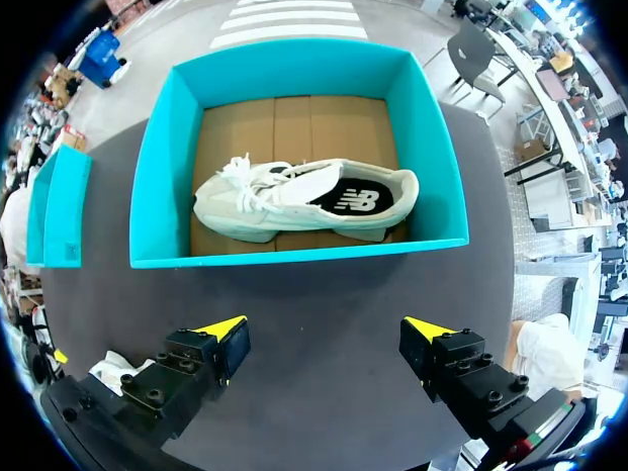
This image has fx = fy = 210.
Input: Say how far the point at x=435, y=245 is from the point at x=346, y=425. [centimeters] Roughly is fine.
Output: 38cm
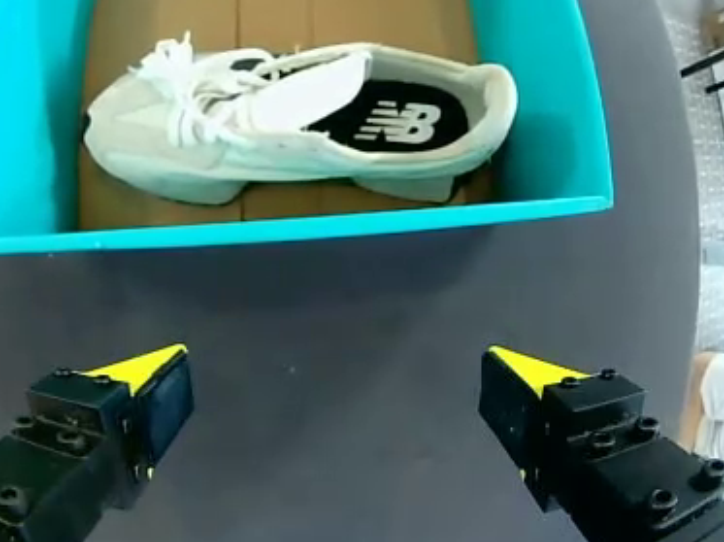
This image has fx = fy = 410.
Input: Say how far the point at x=591, y=251 is from the point at x=381, y=383. [centimeters] Roughly is fine.
Output: 23cm
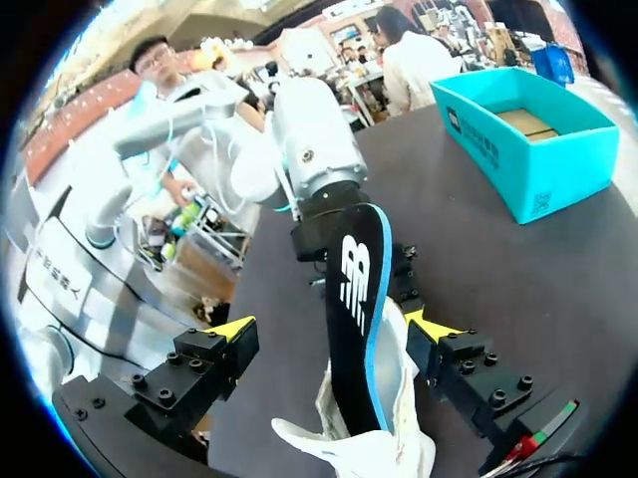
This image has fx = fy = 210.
Input: Say how far the point at x=341, y=76 is from the point at x=322, y=144. [centimeters] Roughly is fine.
Output: 261cm
